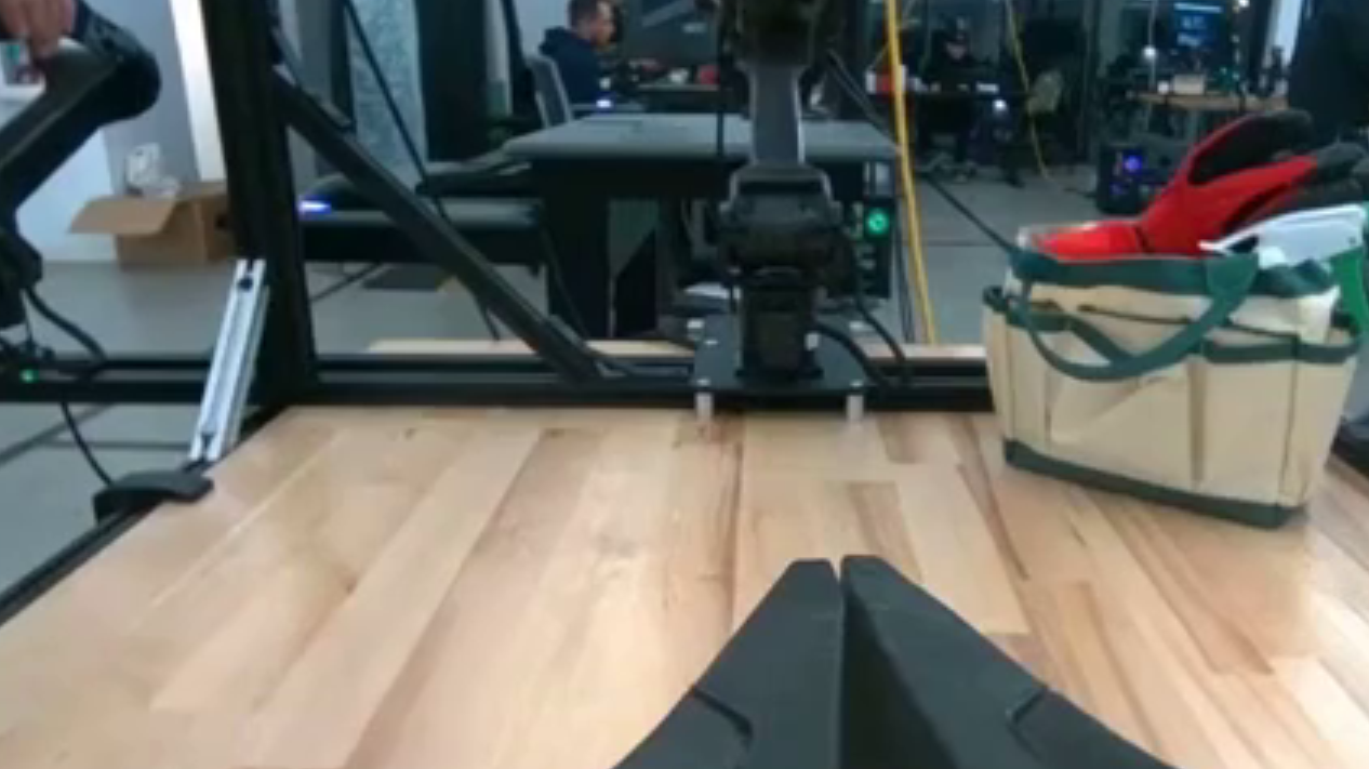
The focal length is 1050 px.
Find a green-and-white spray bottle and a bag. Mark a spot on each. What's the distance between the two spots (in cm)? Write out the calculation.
Green-and-white spray bottle: pixel (1318, 235), depth ≈ 55.4 cm
Bag: pixel (1175, 361), depth ≈ 55.9 cm
Gap across the image ≈ 10.0 cm
Depth gap = 55.9 − 55.4 = 0.5 cm
Total distance = √(gap across the image² + depth gap²) = √(10.0² + 0.5²) = 10.0 cm
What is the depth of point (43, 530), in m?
2.49
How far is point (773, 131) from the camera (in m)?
0.73
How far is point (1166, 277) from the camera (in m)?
0.56
